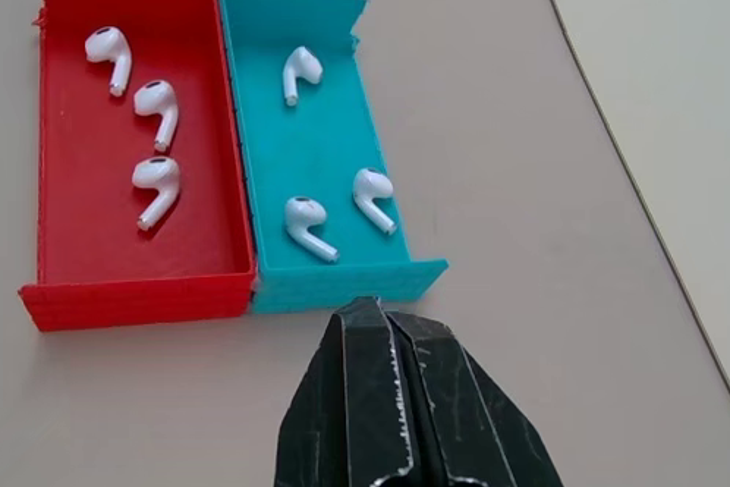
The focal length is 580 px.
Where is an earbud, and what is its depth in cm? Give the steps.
Position in the image: (106, 44)
Edges: (96, 32), (128, 81)
Span in the image = sqrt((128 - 96)^2 + (81 - 32)^2) = 59 px
Actual span ≈ 2.4 cm
Depth = focal length * actual span / span in the image = 580 * 2.4 / 59 = 23.6 cm
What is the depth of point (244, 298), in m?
0.21
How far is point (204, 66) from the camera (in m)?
0.27
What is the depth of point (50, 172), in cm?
22.4
